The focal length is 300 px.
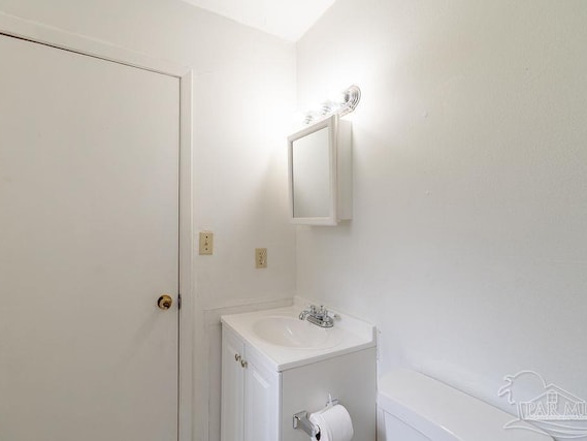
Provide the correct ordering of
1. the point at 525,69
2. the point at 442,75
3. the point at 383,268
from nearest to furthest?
the point at 525,69
the point at 442,75
the point at 383,268

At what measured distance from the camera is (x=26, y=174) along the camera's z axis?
1136 mm

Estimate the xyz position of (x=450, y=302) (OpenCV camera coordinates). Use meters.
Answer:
(0.51, 0.27, 0.99)

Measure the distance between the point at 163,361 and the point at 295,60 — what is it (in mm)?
1802

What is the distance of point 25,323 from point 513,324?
1.68m

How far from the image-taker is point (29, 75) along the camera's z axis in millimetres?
1142

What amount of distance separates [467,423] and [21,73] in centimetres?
190

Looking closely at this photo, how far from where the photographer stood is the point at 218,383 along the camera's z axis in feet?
4.92

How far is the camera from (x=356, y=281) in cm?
135

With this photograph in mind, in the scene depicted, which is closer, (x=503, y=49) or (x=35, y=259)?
(x=503, y=49)

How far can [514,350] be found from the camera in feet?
2.74

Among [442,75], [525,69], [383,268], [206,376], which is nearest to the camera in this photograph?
[525,69]

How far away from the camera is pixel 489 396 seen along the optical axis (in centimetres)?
88

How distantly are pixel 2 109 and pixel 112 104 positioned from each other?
38 cm

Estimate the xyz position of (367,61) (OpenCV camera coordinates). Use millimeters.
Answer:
(324, -698, 1323)

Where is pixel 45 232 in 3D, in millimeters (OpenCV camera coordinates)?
(-996, 50, 1165)

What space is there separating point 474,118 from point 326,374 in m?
0.99

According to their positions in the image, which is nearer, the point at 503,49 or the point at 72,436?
the point at 503,49

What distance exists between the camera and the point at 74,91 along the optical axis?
122 centimetres

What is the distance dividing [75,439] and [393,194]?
164 centimetres

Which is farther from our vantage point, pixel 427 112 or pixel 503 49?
pixel 427 112

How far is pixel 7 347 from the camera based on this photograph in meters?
1.10

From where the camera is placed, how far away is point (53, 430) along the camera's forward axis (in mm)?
1163
